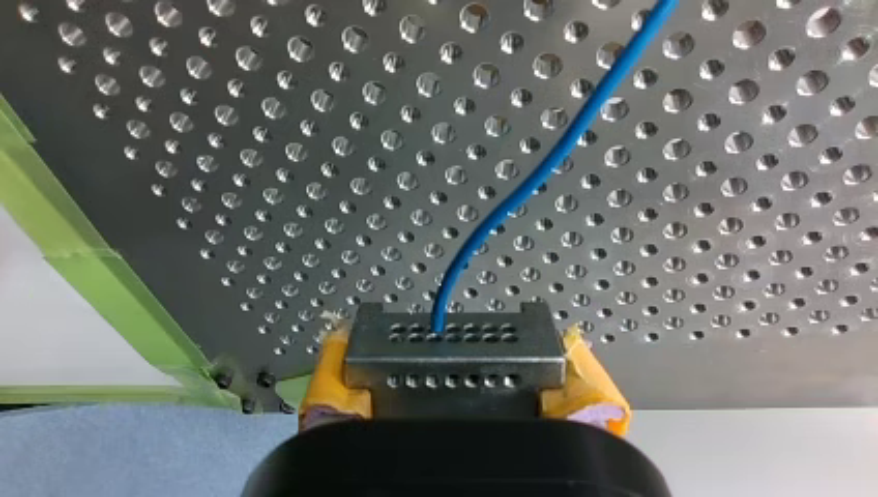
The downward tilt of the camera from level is 42 degrees.
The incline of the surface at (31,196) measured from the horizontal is 1 degree.
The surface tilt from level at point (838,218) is 1 degree.
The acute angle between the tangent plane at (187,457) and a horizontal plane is 7 degrees.
